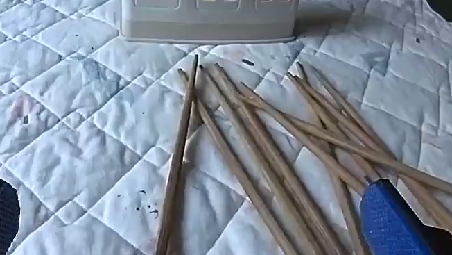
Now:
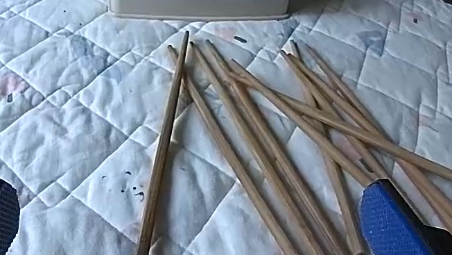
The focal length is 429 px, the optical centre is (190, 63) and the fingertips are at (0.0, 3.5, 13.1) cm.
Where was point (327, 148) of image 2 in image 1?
[333, 166]
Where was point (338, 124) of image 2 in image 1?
[344, 143]
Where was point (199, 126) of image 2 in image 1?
[210, 146]
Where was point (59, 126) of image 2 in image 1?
[75, 147]
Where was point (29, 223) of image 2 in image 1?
[48, 239]
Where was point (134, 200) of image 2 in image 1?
[149, 217]
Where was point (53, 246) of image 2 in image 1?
out of view
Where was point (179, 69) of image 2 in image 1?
[190, 92]
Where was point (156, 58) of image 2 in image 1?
[167, 81]
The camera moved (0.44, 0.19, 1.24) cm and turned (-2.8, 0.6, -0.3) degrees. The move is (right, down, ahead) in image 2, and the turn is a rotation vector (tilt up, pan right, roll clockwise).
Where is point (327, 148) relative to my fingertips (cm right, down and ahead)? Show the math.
Match in image 1: (333, 166)
Lens distortion: too large to triangulate
Depth ≈ 28.2 cm
Right of the camera ≈ 9.5 cm
Down from the camera ≈ 5.9 cm
From the fingertips = (right, down, depth) − fingertips = (9.5, 5.9, 28.2) − (0.0, 3.5, 13.1) = (9.5, 2.4, 15.1) cm
Would closing now pinch that exact spot? no
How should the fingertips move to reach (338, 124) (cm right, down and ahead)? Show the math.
Match in image 1: (344, 143)
Lens distortion: too large to triangulate
Depth ≈ 30.3 cm
Right of the camera ≈ 11.0 cm
Down from the camera ≈ 4.6 cm
From the fingertips = (right, down, depth) − fingertips = (11.0, 4.6, 30.3) − (0.0, 3.5, 13.1) = (11.0, 1.1, 17.2) cm
Would closing now pinch that exact spot? no
